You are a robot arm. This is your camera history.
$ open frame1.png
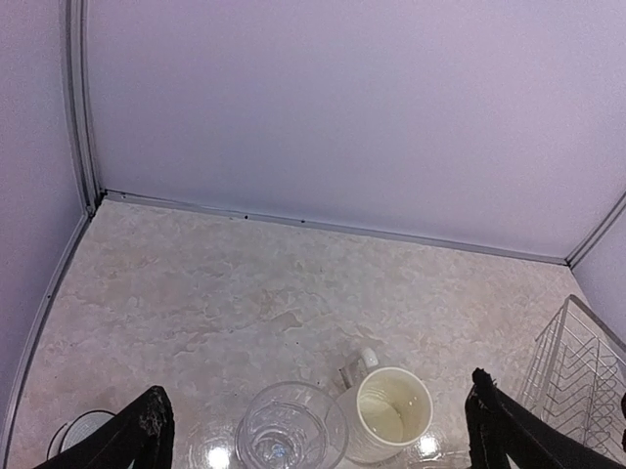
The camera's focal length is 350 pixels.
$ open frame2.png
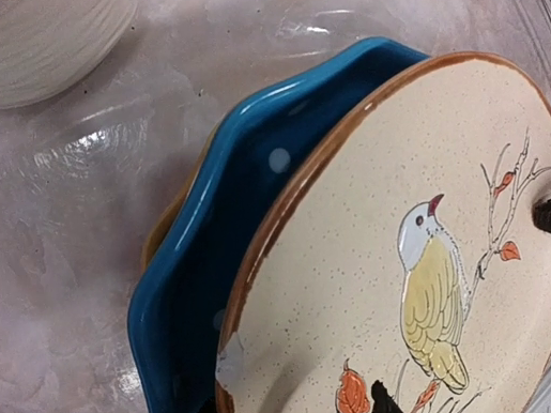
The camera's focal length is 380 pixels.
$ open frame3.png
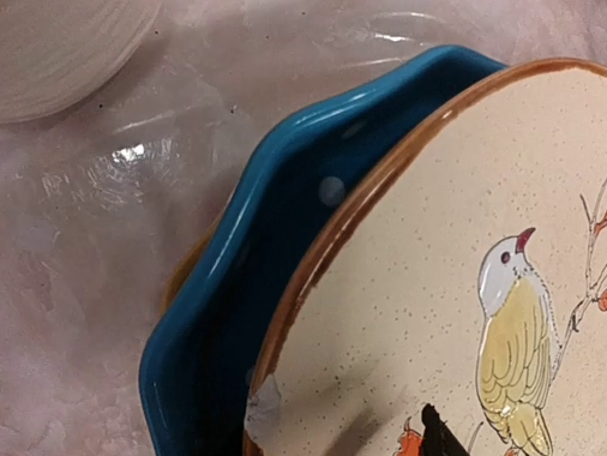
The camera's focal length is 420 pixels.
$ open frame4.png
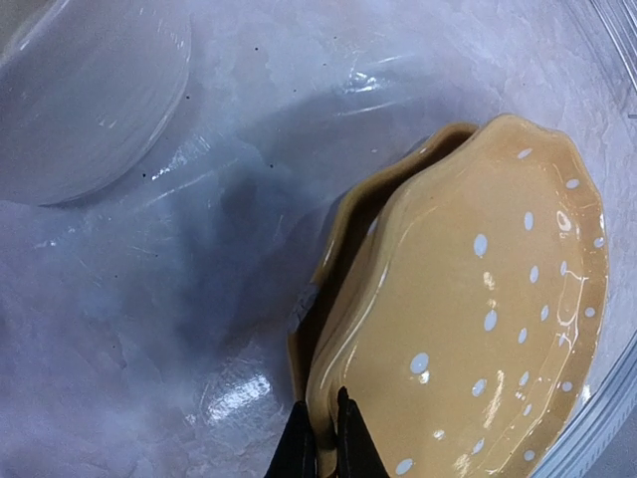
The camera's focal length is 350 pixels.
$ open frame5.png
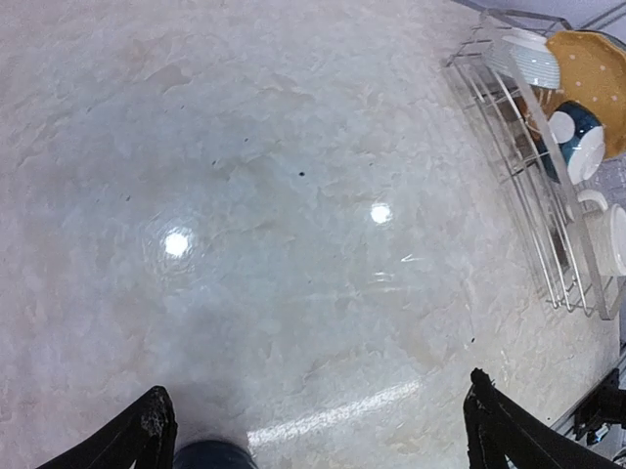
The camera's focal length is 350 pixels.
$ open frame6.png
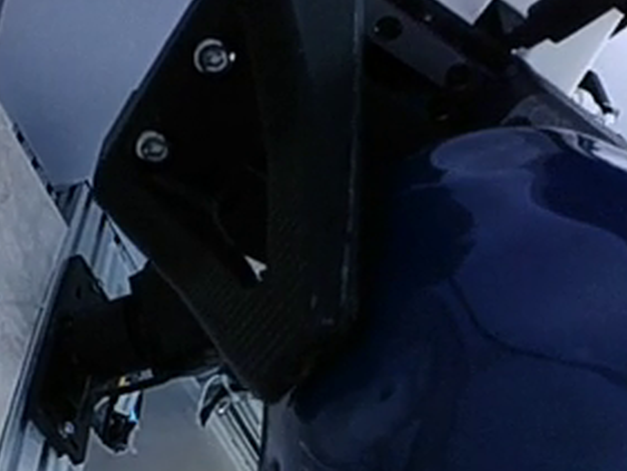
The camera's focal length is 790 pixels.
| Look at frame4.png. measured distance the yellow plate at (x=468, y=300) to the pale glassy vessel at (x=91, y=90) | 16 cm |
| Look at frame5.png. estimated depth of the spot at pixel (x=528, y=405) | 38 cm |
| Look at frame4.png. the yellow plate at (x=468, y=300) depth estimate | 12 cm |
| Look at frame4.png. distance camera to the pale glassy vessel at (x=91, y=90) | 10 cm |
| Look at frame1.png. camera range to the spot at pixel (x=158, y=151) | 50 cm |
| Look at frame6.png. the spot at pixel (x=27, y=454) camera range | 51 cm |
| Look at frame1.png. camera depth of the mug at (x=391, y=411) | 39 cm |
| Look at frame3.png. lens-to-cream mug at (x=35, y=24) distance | 7 cm |
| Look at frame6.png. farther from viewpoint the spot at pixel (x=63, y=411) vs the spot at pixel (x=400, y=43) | the spot at pixel (x=63, y=411) |
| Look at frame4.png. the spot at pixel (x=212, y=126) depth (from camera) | 12 cm |
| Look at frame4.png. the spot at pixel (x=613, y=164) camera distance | 20 cm |
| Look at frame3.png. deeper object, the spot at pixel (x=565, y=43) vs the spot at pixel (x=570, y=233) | the spot at pixel (x=565, y=43) |
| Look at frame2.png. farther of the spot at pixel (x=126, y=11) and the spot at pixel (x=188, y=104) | the spot at pixel (x=188, y=104) |
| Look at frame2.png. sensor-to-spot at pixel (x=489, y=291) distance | 15 cm |
